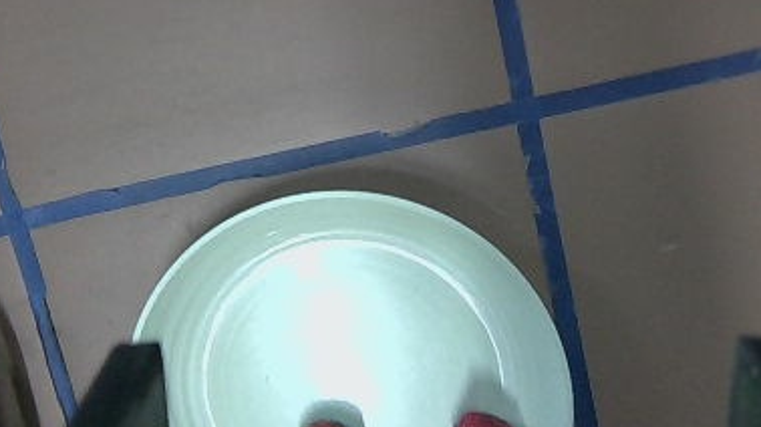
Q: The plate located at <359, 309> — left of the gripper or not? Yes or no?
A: yes
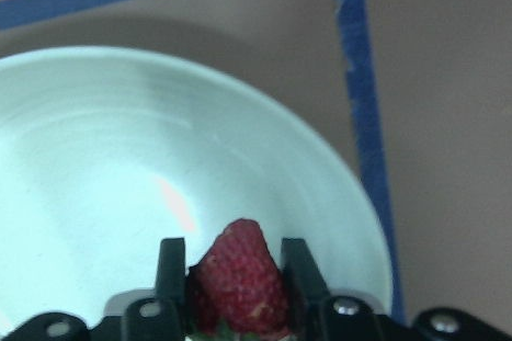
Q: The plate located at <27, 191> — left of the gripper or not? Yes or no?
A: yes
